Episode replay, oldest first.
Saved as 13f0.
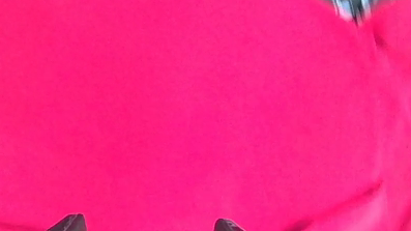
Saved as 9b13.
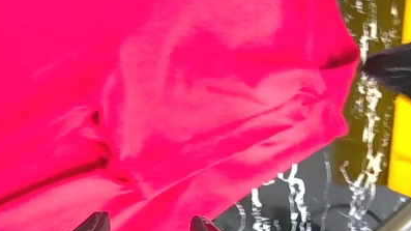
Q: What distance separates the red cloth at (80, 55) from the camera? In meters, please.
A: Close to 0.207m.
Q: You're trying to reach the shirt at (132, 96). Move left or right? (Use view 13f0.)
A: For the shirt at (132, 96), it's left.
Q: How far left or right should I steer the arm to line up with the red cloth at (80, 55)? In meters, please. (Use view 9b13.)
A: Maybe 0.037m left.
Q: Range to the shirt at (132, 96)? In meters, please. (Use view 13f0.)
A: Its depth is about 0.304m.
